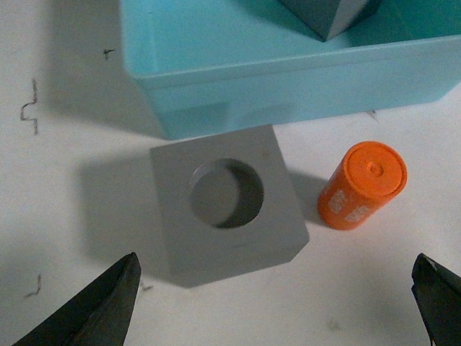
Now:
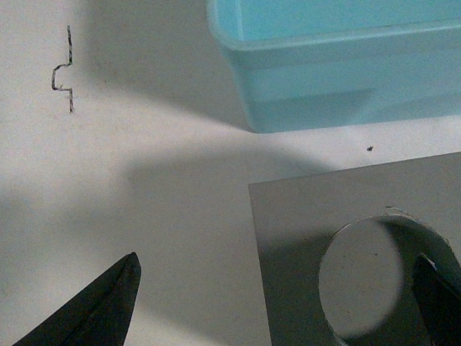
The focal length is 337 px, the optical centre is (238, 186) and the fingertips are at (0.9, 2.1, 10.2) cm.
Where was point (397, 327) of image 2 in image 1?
[235, 218]
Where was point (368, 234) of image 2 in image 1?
[221, 176]
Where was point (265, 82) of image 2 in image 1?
[161, 98]
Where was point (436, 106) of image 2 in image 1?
[277, 114]
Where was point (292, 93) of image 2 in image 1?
[180, 106]
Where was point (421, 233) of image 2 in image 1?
[244, 169]
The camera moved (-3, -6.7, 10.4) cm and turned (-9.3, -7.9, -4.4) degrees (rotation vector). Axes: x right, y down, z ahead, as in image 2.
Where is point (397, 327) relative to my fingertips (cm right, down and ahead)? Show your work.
Match in image 1: (235, 218)
Lens distortion: small
With the camera's turn undone = (235, 218) rotated by (9.3, 7.9, 4.4) degrees = (281, 165)
Shift in y = 165 - 327 = -162 px
Pixels from centre = 165 - 186 = -21 px
Depth = (focal length * move down - pixels from centre * move ahead) / shift = (337 * (-6.7) - (-21) * 10.4) / (-162) = (-2257.9 - (-218.4)) / (-162) = -2039.5 / (-162) = 12.6 cm
Right of the camera = (x - centre x) * depth / focal length = (397 - 238) * 12.6 / 337 = 5.9 cm
Down from the camera = (y - centre y) * depth / focal length = (327 - 186) * 12.6 / 337 = 5.3 cm
Offset = (right, down, depth) - fingertips = (5.9, 5.3, 12.6) - (0.9, 2.1, 10.2) = (5.0, 3.2, 2.4) cm
If I closed now, would that point be between the fingertips? no
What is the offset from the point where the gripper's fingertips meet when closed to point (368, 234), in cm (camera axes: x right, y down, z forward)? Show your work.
Match in image 1: (221, 176)
Lens distortion: small
With the camera's turn undone = (221, 176) rotated by (9.3, 7.9, 4.4) degrees = (271, 121)
Shift in y = 121 - 234 = -113 px
Pixels from centre = 121 - 186 = -65 px
Depth = (focal length * move down - pixels from centre * move ahead) / shift = (337 * (-6.7) - (-65) * 10.4) / (-113) = (-2257.9 - (-676)) / (-113) = -1581.9 / (-113) = 14.0 cm
Right of the camera = (x - centre x) * depth / focal length = (368 - 238) * 14.0 / 337 = 5.4 cm
Down from the camera = (y - centre y) * depth / focal length = (234 - 186) * 14.0 / 337 = 2.0 cm
Offset = (right, down, depth) - fingertips = (5.4, 2.0, 14.0) - (0.9, 2.1, 10.2) = (4.5, -0.1, 3.8) cm
If I closed now, would that point be between the fingertips? no
